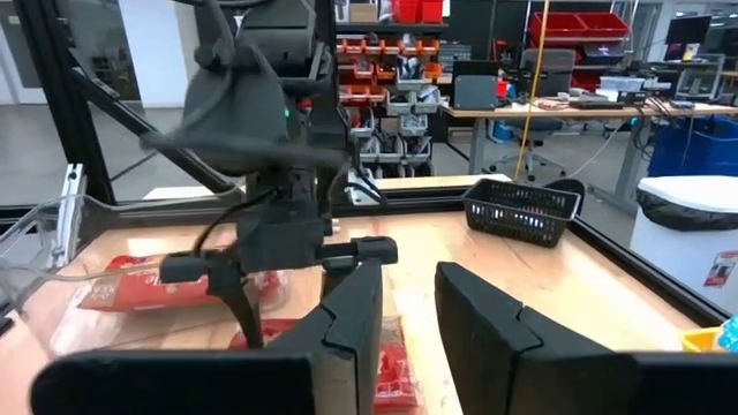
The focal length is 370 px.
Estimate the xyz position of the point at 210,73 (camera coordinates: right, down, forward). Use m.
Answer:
(-0.100, -0.085, 0.230)

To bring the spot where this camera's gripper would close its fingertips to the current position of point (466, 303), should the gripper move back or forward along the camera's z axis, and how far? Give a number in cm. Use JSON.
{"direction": "back", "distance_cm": 3.1}

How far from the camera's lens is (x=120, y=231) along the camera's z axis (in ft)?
1.896

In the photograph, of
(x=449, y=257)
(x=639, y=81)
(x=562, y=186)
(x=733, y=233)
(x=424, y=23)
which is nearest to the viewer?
(x=449, y=257)

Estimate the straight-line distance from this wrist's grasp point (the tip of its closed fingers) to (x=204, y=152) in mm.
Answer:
160

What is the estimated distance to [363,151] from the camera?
229.5cm

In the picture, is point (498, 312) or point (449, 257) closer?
point (498, 312)

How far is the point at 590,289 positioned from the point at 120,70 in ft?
18.364

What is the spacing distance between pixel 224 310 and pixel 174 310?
0.048m

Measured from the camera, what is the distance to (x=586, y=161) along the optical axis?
3.570 meters

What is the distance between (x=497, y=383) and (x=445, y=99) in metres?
2.375

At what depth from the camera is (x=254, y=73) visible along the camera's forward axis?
0.227 m

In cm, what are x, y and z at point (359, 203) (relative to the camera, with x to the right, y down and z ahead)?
(-2.0, -1.1, 62.8)

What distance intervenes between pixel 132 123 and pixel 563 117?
224.2 centimetres

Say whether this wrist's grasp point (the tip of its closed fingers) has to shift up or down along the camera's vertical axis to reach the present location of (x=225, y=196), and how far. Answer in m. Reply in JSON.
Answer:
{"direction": "up", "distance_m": 0.040}

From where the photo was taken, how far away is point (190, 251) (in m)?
0.289

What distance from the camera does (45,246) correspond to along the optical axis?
48.1 centimetres

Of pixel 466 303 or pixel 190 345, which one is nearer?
pixel 466 303

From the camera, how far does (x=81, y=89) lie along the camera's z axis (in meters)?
0.502

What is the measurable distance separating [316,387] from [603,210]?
10.418 ft

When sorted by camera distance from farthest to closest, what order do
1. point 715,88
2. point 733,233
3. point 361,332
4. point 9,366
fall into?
point 715,88
point 733,233
point 9,366
point 361,332

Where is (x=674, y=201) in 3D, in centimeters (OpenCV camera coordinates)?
(110.2, -3.1, 133.6)

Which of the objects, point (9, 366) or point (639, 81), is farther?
point (639, 81)

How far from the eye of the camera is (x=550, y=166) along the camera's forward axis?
349.1 centimetres

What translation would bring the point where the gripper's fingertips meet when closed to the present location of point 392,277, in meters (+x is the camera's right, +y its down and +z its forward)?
(0.016, 0.066, 0.356)

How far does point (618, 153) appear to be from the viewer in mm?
3822

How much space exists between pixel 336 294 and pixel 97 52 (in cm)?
579.7
